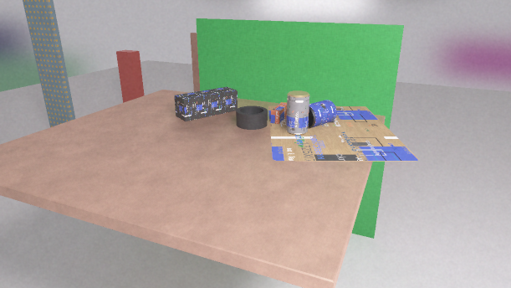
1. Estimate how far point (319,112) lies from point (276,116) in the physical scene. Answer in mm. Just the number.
144
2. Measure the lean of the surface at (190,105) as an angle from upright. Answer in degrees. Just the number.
0
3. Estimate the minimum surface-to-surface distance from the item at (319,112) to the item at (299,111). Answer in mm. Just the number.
10
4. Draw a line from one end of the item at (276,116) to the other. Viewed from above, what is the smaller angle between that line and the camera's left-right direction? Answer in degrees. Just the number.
68
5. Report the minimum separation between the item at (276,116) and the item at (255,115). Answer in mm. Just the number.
13
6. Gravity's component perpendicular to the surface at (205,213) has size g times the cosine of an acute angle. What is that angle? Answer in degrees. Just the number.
0
